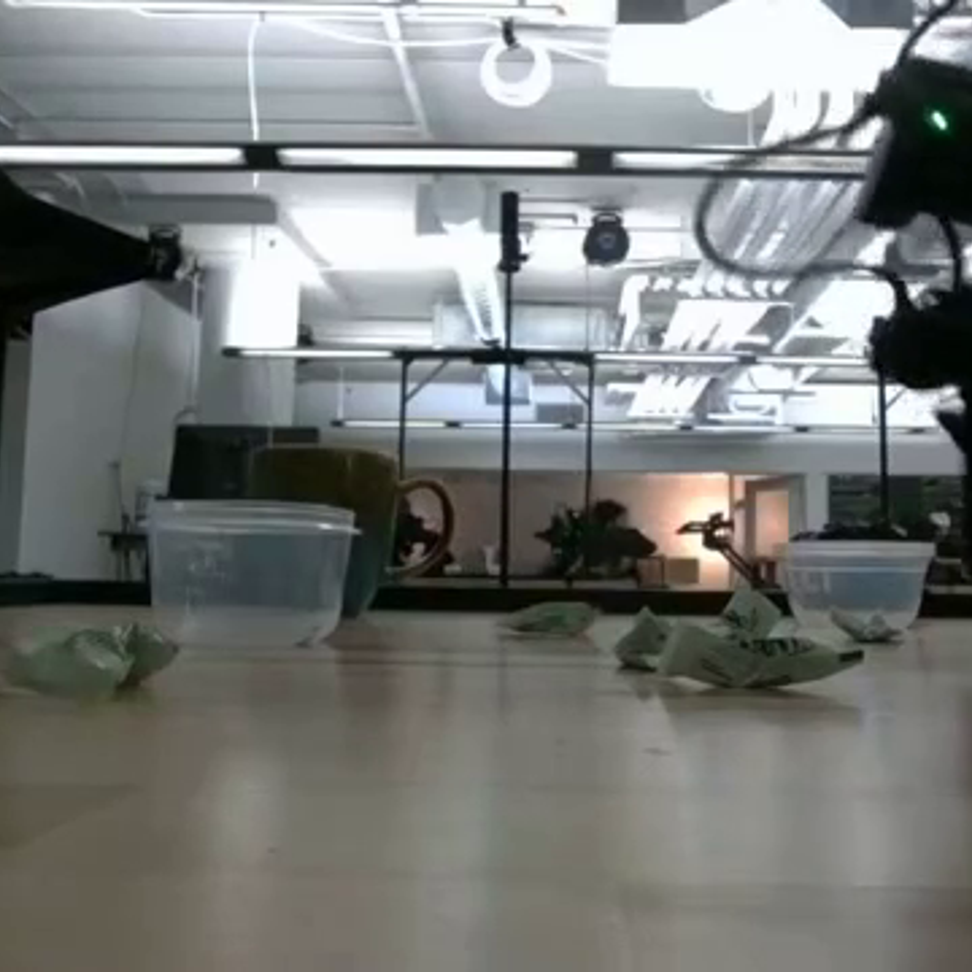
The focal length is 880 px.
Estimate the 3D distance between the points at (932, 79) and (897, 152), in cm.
4.8
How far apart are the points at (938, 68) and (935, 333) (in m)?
0.145
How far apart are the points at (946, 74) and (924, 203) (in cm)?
6.1
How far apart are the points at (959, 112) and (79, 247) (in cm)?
40.2
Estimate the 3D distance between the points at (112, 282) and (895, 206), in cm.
38.5
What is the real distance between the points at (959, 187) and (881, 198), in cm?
3.3
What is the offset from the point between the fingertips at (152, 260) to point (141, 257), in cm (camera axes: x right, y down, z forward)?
0.2, 0.3, -1.5
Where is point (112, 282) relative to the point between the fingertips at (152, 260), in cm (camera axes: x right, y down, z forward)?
-2.2, 1.0, 0.5
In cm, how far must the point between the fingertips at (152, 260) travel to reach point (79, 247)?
3.6
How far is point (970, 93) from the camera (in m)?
0.391
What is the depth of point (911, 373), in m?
0.358
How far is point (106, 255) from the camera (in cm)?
41.5
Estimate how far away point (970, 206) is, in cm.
39.8
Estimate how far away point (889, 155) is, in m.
0.393
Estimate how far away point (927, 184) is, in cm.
39.6
